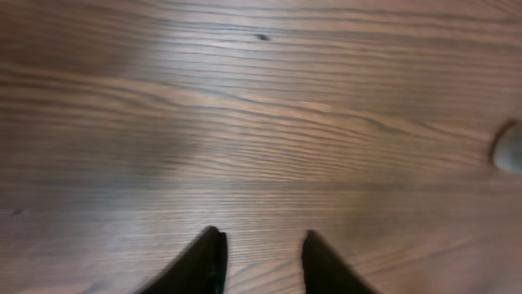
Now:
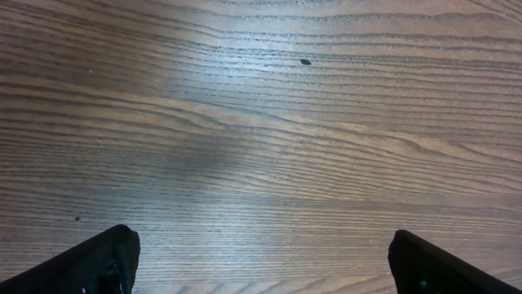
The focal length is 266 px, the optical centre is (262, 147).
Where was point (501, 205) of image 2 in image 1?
[460, 181]
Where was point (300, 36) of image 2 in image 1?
[258, 10]
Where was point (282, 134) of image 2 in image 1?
[242, 115]
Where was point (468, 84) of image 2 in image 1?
[430, 62]
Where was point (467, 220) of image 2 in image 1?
[430, 196]
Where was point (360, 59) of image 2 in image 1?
[322, 35]
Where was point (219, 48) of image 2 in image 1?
[168, 22]
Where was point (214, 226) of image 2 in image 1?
[174, 213]
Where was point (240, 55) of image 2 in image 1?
[192, 30]
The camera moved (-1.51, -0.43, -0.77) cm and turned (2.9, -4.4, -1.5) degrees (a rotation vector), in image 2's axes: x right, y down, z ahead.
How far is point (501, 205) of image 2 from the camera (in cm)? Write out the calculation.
In image 1: (460, 181)
Lens distortion: small
With the camera's turn undone = (460, 181) rotated by (-2.9, 4.4, 1.5) degrees = (494, 203)
Parallax in x = 494 - 501 = -7 px, too small to triangulate
Depth ~ 32.6 cm
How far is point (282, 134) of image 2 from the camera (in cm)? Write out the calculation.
In image 1: (242, 115)
Lens distortion: small
With the camera's turn undone = (242, 115) rotated by (-2.9, 4.4, 1.5) degrees = (263, 128)
Parallax in x = 263 - 282 = -19 px
Pixels from centre = 263 - 262 = 1 px
Depth = (focal length * move right - pixels from centre * move ahead) / parallax = (266 * (-1.51) - 1 * (-0.77)) / (-19) = (-401.66 - (-0.77)) / (-19) = -400.89 / (-19) = 21.1 cm
